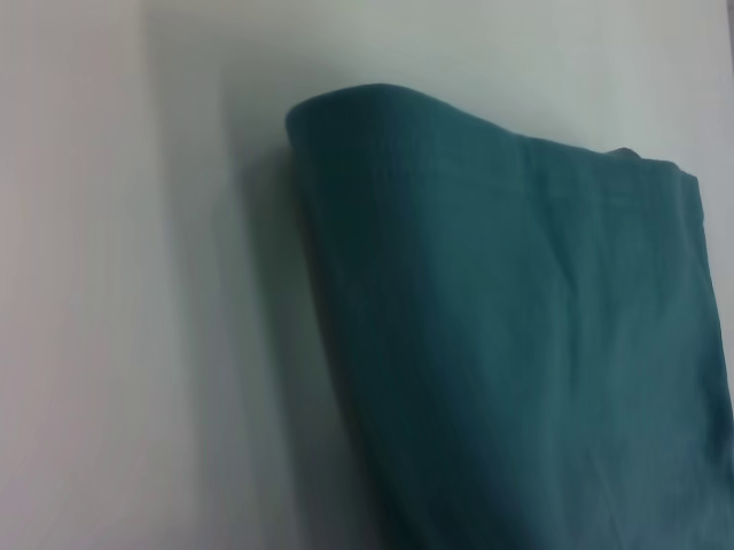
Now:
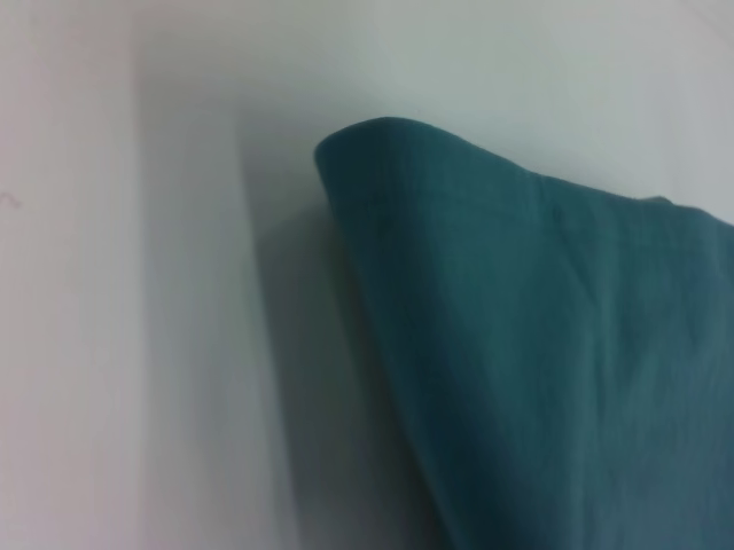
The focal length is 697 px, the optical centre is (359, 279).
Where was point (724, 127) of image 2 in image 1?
[659, 139]
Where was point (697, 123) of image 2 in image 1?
[633, 126]
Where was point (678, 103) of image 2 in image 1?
[616, 99]
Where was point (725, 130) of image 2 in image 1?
[659, 142]
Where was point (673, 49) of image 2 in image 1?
[618, 43]
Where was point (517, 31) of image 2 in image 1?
out of view
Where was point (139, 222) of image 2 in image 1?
out of view
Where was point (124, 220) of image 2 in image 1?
out of view
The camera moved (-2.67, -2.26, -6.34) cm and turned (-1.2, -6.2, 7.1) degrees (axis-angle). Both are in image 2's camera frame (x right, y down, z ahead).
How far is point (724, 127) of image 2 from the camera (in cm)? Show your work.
Match in image 1: (659, 139)
Lens distortion: small
Without the rotation = (659, 139) rotated by (1.2, 6.2, -7.1) degrees = (733, 73)
Shift in y = 73 - 127 = -54 px
Pixels from centre = 73 - 279 = -206 px
Depth = (focal length · move down - pixels from centre · move ahead) / shift = (697 · (-2.26) - (-206) · (-6.34)) / (-54) = (-1575.22 - 1306.04) / (-54) = -2881.26 / (-54) = 53.4 cm
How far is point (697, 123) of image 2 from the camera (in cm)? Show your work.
Match in image 1: (633, 126)
Lens distortion: small
Without the rotation = (633, 126) rotated by (1.2, 6.2, -7.1) degrees = (702, 63)
Shift in y = 63 - 123 = -60 px
Pixels from centre = 63 - 279 = -216 px
Depth = (focal length · move down - pixels from centre · move ahead) / shift = (697 · (-2.26) - (-216) · (-6.34)) / (-60) = (-1575.22 - 1369.44) / (-60) = -2944.66 / (-60) = 49.1 cm
